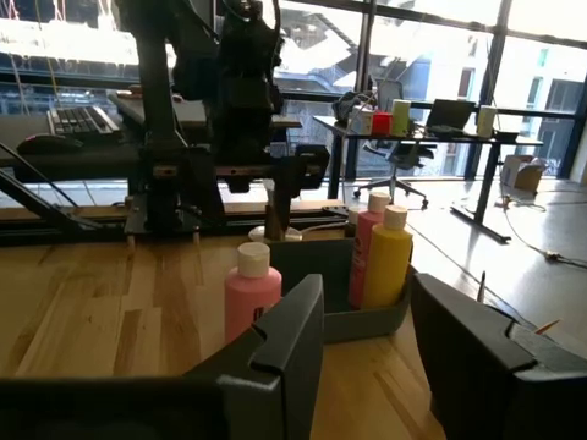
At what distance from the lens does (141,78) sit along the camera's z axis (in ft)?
2.155

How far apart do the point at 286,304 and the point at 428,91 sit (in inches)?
164.31

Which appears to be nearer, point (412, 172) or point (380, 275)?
point (380, 275)

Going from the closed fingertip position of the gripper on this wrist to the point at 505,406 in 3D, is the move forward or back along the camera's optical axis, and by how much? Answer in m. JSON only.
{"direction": "back", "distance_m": 0.051}

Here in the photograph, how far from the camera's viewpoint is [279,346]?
6.6 centimetres

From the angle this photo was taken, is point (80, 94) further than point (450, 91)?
No

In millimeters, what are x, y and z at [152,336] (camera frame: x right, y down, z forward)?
(-164, 137, 484)

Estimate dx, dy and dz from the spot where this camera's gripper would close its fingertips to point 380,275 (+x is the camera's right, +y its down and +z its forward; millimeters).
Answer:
(84, 49, 363)

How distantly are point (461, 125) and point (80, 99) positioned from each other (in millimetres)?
2884

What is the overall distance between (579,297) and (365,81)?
96.65 inches

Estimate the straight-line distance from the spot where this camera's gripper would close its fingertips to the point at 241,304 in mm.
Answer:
241

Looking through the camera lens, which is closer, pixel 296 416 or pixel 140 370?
pixel 296 416

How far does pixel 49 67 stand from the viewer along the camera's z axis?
122.79 inches

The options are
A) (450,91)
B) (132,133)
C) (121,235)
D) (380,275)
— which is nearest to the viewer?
(380,275)

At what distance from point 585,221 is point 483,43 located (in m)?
2.010

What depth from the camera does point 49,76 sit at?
124.20 inches

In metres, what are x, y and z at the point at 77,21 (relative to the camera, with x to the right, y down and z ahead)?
(-1.568, -1.456, 3.061)

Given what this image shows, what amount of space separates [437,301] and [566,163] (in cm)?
581.5

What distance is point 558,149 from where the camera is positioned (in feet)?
15.035

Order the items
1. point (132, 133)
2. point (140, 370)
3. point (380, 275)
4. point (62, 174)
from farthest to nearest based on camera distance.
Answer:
1. point (132, 133)
2. point (62, 174)
3. point (380, 275)
4. point (140, 370)

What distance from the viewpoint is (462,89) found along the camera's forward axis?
12.796ft

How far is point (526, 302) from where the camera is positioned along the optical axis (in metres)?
2.129

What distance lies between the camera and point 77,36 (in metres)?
3.094

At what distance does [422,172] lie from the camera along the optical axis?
4203mm

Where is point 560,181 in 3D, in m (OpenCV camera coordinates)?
(3.470, -0.500, 4.764)

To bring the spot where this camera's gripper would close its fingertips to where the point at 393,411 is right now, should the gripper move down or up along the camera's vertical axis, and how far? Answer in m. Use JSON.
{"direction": "down", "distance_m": 0.174}
